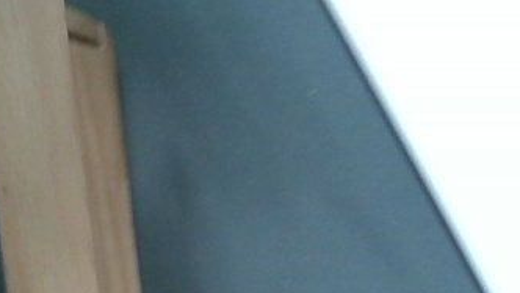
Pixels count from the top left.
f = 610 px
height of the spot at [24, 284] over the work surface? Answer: 0.209 metres
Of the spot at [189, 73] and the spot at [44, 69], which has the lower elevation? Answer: the spot at [189, 73]
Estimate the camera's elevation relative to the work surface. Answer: 0.367 metres
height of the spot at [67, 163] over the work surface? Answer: 0.176 metres
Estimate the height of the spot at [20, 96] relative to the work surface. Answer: 0.194 metres
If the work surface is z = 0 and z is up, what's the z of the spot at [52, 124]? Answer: 0.181 metres
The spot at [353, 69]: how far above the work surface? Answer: 0.000 metres
